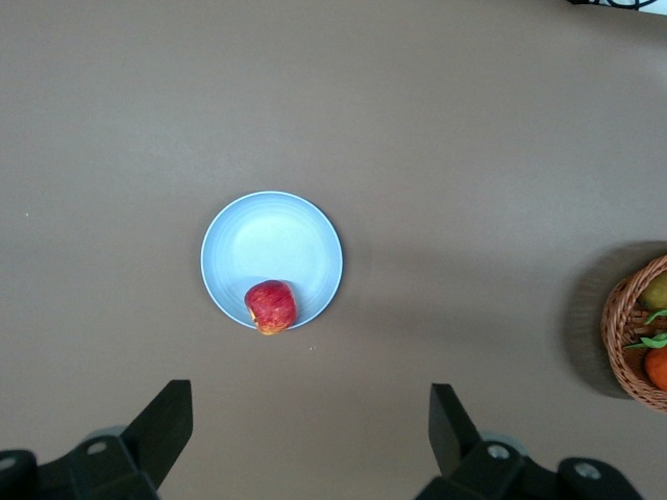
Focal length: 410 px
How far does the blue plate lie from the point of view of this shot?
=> approx. 585 millimetres
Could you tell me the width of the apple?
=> approx. 62 millimetres
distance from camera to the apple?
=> approx. 532 millimetres
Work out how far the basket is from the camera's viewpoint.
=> approx. 550 millimetres
